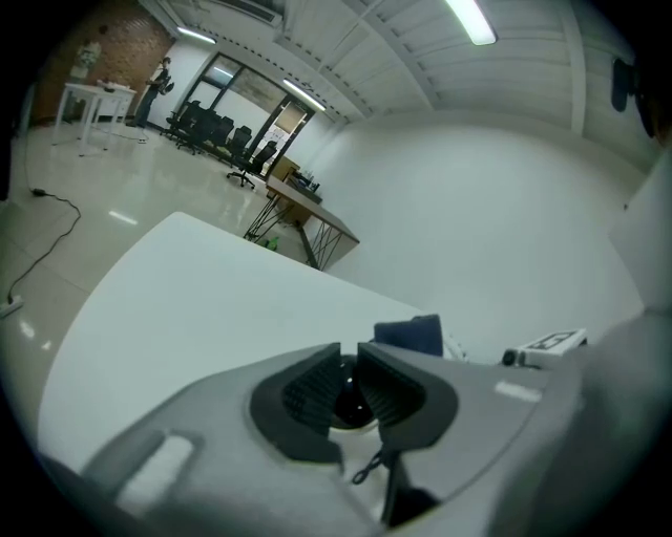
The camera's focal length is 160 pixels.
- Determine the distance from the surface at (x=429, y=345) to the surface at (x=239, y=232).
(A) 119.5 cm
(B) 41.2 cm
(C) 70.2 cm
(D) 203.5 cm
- D
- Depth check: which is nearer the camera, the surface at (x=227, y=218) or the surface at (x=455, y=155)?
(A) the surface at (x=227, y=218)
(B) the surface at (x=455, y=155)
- B
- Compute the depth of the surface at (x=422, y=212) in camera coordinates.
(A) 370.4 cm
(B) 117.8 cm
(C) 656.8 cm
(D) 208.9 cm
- B
